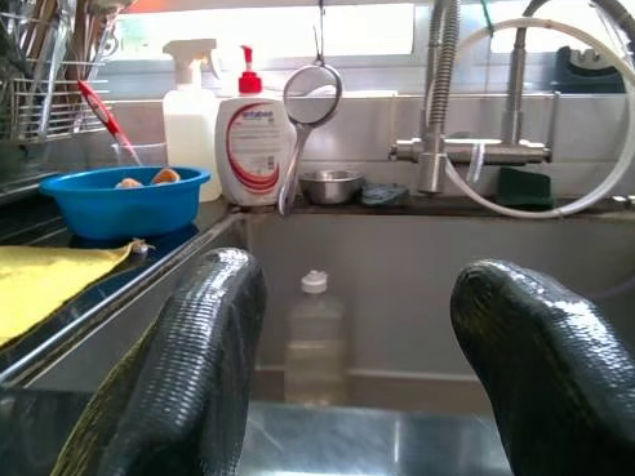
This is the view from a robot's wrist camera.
Q1. Need depth of the pale tiled ledge seen at 352,128 from the camera.
A1. 66.6 cm.

Q2. How far is the spot at 621,9 to the pale tiled ledge seen at 352,128?
A2. 31.3 cm.

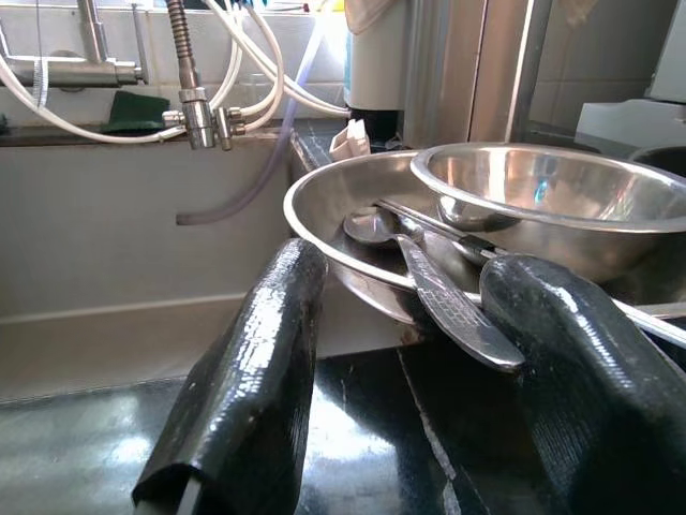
Q3. Need depth of the steel bowl seen at 536,192 from the camera.
A3. 22.7 cm.

Q4. How far is the steel bowl seen at 536,192 to the spot at 121,433?
A4. 21.1 cm.

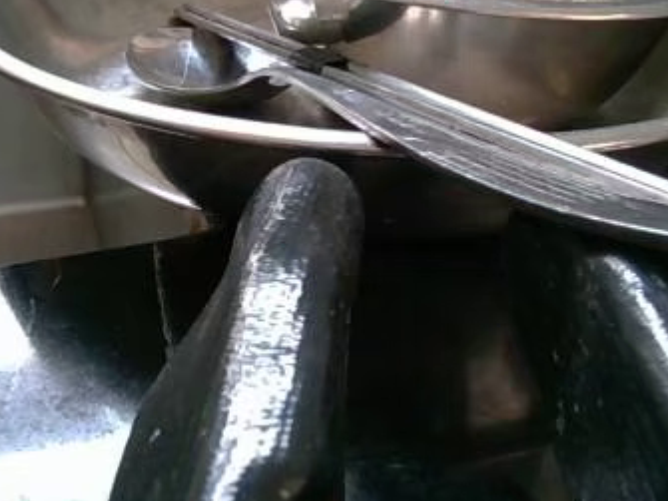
Q5. Need depth of the wide steel plate seen at 38,48 from the camera.
A5. 19.1 cm.

Q6. How far is the spot at 150,436 to the long flat utensil seen at 559,164?
A6. 6.1 cm.

